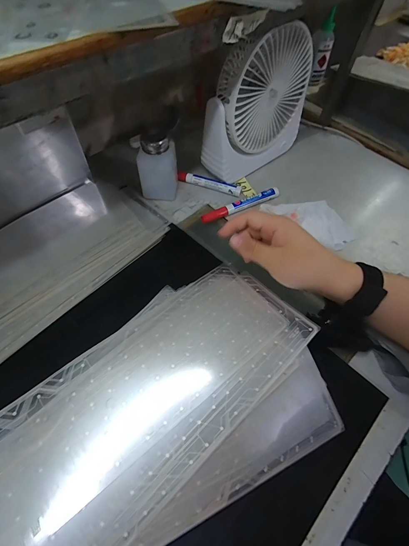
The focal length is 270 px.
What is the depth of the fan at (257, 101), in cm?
42.5
